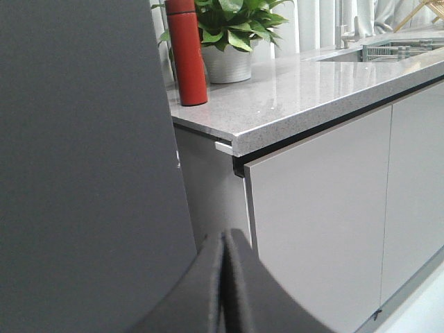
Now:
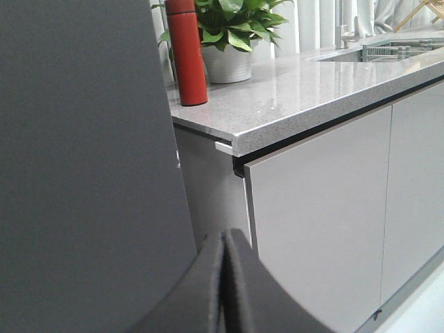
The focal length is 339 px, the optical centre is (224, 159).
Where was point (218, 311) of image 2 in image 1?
on the gripper
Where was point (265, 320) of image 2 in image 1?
on the gripper
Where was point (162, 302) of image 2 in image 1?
on the gripper
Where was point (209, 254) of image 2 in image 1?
on the gripper
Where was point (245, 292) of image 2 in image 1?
on the gripper
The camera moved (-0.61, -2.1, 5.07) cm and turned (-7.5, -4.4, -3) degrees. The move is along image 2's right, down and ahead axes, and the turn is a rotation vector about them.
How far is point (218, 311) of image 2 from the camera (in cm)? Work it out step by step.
In image 1: it moves with the camera, so can't triangulate
Depth ≈ 7.1 cm
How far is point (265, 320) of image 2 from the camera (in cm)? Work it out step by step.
In image 1: it moves with the camera, so can't triangulate
Depth ≈ 6.5 cm
